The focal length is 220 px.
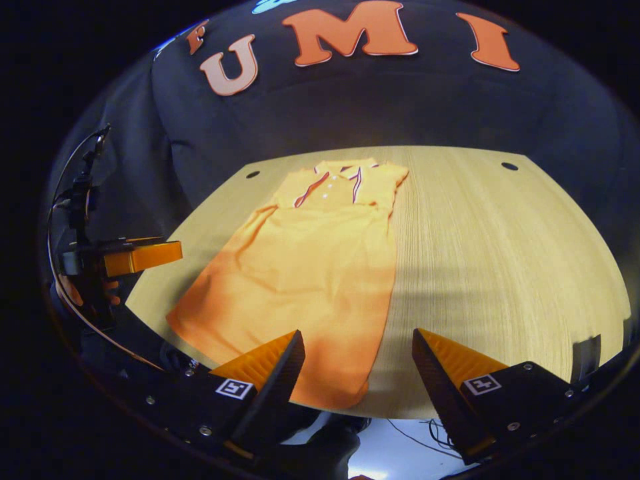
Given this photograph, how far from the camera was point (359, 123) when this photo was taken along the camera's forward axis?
584 millimetres

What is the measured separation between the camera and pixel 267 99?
0.56 meters

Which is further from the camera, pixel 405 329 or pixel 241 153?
pixel 241 153

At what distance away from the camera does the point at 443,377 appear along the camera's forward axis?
6.8 cm

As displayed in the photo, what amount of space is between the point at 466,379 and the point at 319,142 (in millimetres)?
783

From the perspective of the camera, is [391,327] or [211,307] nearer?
[391,327]

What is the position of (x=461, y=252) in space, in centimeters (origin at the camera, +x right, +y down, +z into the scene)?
(19.5, 1.9, 25.3)

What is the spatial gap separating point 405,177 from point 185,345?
561 mm

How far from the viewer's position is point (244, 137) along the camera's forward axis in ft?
2.28

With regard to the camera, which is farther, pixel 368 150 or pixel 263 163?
pixel 263 163

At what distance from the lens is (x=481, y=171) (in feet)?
1.33

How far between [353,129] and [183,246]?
2.061 ft

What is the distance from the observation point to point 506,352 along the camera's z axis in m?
0.13

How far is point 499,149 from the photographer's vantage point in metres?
0.48

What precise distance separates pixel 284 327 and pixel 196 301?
17.2cm

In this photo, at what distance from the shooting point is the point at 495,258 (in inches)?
8.89

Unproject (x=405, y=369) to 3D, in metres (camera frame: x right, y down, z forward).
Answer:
(0.079, 0.147, 0.165)
